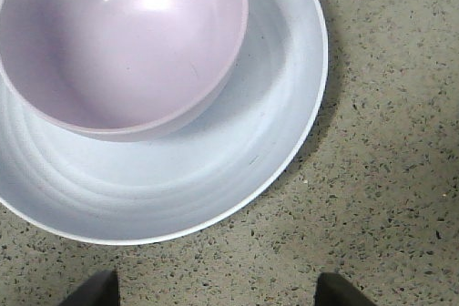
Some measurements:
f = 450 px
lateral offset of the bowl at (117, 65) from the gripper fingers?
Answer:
0.062 m to the left
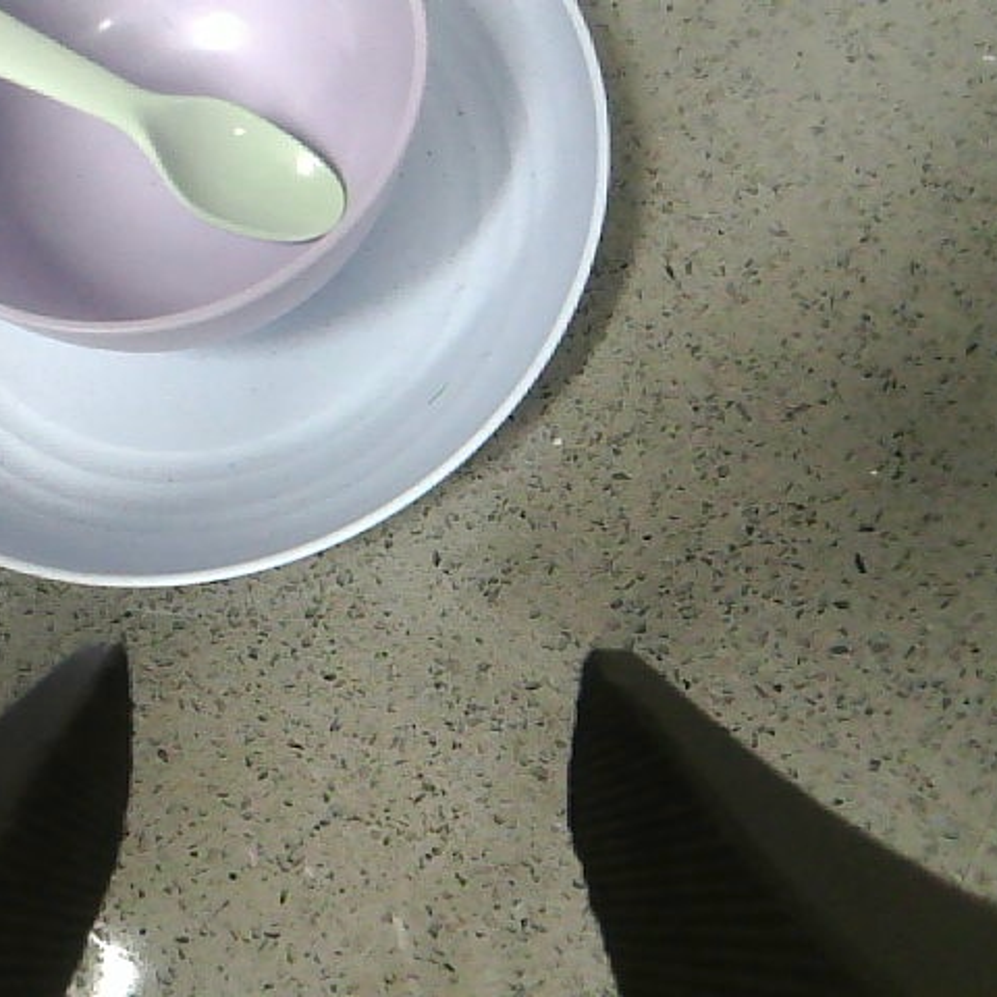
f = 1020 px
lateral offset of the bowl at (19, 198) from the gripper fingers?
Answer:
0.087 m to the left
